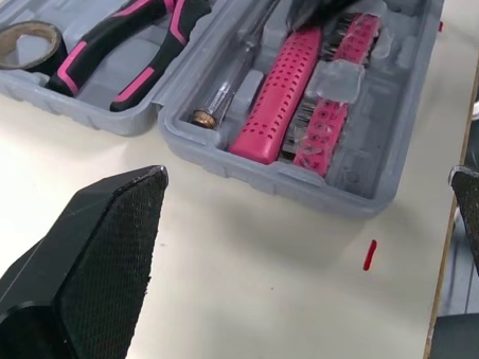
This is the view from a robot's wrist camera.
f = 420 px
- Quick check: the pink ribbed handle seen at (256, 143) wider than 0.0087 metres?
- yes
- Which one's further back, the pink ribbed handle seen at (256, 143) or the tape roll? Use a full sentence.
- Between the pink ribbed handle seen at (256, 143) and the tape roll, the more distant from the lens is the tape roll.
